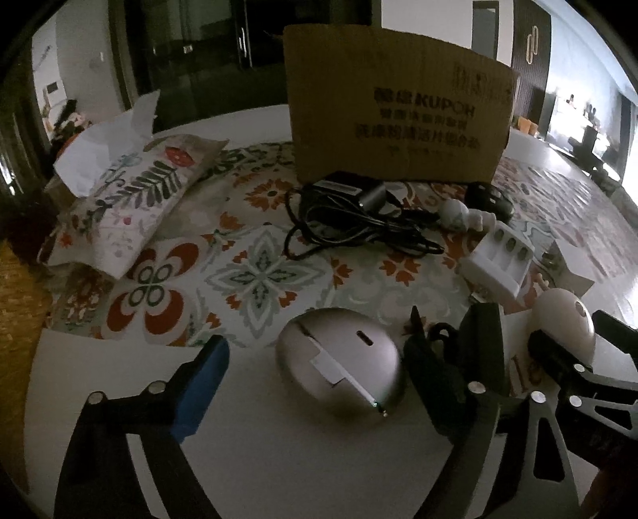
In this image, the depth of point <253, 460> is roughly 9 centimetres.
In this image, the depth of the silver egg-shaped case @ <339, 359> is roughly 9 centimetres.
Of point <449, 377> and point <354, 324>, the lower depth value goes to point <449, 377>.
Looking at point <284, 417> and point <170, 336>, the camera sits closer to point <284, 417>.
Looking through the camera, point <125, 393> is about 10 centimetres away.
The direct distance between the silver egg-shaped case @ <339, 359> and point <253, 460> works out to 7 centimetres.
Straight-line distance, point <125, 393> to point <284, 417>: 10 centimetres.
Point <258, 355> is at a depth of 13 centimetres.
